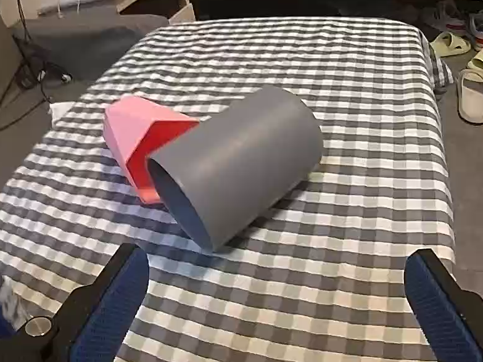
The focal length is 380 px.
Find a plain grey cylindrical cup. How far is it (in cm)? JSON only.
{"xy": [235, 163], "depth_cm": 21.2}
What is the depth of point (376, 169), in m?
0.275
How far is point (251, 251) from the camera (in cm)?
23.4
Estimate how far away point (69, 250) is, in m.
0.246
